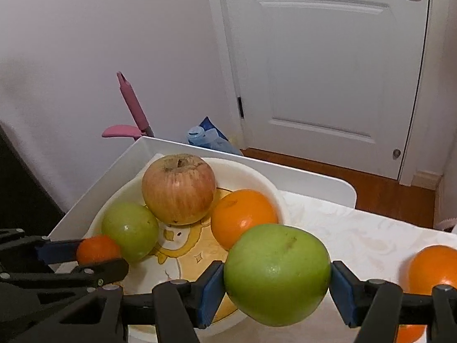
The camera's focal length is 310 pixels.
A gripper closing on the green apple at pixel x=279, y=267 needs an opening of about 44 mm.
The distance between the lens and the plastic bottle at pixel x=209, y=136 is 939 mm.
